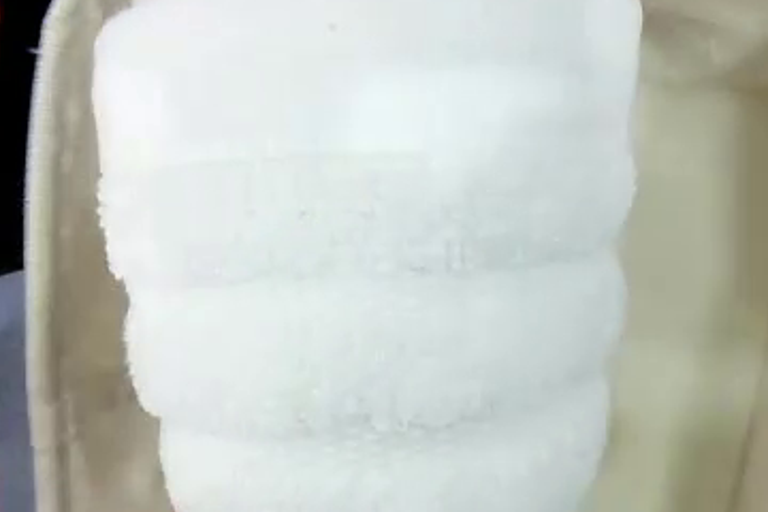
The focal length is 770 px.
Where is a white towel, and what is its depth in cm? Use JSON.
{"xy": [374, 329], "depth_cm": 8.4}
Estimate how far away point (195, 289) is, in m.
0.087
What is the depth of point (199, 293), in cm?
8.7
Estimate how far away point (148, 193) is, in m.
0.085
